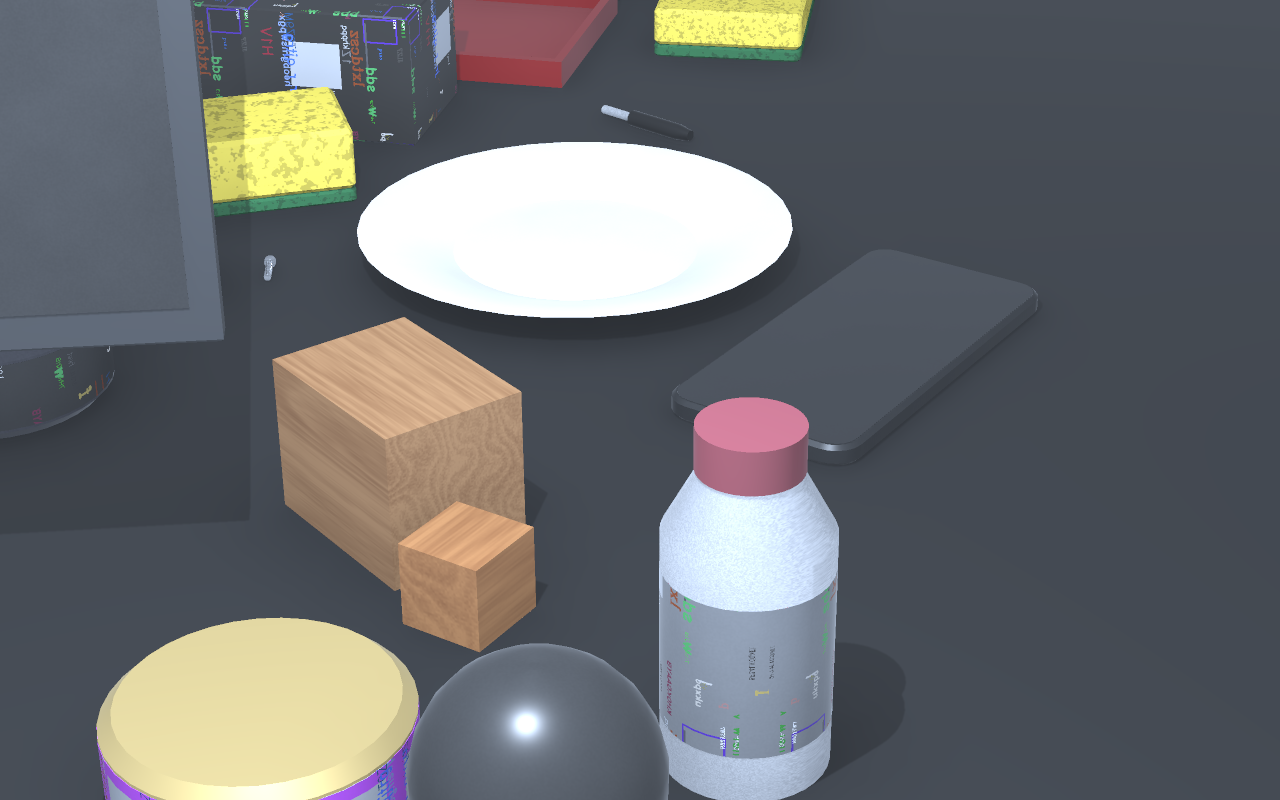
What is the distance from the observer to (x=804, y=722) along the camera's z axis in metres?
0.63

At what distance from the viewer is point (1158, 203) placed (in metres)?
1.00

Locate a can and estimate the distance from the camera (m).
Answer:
[261,717], 0.612 m

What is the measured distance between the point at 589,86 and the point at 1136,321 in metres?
0.34

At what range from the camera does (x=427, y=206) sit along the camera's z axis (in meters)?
0.97

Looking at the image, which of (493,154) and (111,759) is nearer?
(111,759)

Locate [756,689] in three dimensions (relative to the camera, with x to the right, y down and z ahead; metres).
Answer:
(0.031, 0.077, 0.617)

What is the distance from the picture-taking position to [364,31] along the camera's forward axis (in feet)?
3.40

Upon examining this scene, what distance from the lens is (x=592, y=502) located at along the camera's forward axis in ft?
2.55

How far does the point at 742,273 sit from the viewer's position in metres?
0.90

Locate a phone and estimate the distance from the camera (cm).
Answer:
(865, 348), 85.9 cm

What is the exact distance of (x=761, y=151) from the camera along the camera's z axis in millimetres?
1051

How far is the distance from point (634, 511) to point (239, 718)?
0.646ft

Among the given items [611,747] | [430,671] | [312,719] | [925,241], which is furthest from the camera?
[925,241]

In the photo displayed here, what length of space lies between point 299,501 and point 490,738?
223mm

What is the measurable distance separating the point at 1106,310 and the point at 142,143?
40.9 centimetres

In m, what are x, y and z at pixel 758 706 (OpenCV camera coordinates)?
(0.032, 0.082, 0.620)

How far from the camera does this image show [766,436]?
0.60 m

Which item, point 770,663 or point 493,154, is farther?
point 493,154
